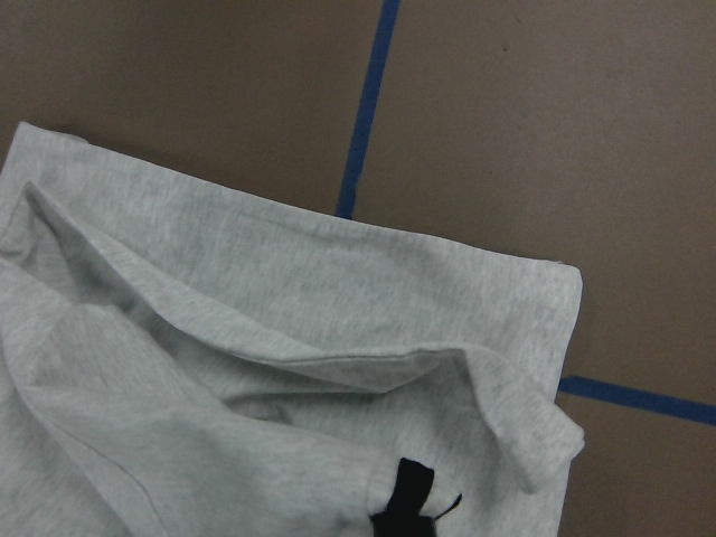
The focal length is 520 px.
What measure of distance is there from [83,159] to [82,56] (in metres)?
0.071

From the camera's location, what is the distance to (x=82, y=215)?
0.295 metres

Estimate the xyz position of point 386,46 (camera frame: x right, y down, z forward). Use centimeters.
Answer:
(1.6, -13.4, 31.4)

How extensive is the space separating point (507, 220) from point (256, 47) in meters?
0.184

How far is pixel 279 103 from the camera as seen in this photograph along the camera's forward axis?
0.310m

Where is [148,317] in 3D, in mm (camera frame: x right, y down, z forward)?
(-113, 27, 276)

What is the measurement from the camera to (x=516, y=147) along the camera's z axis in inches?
11.75

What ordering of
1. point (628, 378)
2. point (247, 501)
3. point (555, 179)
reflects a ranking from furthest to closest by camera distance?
point (555, 179) > point (628, 378) > point (247, 501)

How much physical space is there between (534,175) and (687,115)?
97 mm

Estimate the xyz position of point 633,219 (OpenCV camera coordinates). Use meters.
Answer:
(0.153, -0.026, 0.288)

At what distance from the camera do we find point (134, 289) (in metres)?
0.272

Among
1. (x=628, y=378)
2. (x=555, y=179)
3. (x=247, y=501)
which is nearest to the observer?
(x=247, y=501)

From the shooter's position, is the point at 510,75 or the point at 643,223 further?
the point at 510,75

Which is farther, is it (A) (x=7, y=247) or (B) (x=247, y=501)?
(A) (x=7, y=247)

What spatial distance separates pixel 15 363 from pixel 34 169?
12.9 centimetres

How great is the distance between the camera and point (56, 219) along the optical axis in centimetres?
28.8

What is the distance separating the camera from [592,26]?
311 mm

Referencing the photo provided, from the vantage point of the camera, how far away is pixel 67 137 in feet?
0.997

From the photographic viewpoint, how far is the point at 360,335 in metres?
0.270

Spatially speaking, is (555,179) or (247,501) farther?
(555,179)

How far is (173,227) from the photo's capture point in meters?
0.292

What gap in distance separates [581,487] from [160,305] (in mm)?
233

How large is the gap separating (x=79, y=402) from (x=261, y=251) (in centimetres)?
11.3
